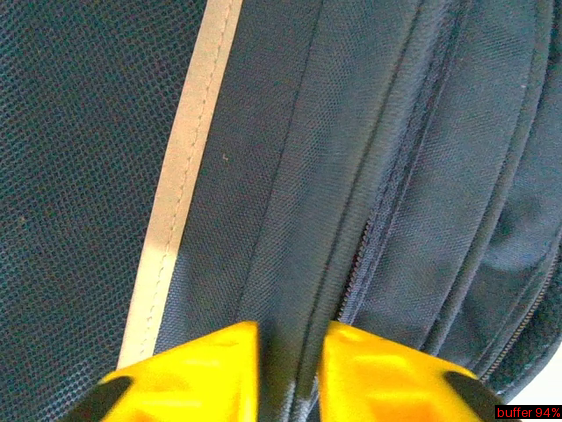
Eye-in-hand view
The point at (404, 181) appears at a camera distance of 10.6 centimeters.
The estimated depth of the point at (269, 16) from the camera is 10.1 centimeters.
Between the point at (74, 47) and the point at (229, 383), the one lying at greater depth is the point at (74, 47).
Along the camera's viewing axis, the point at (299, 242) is 9.4 centimeters out.
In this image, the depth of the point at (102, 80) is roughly 10.6 centimeters.
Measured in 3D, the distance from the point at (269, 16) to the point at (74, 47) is 6.1 centimeters.
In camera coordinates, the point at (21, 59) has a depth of 10.5 centimeters.
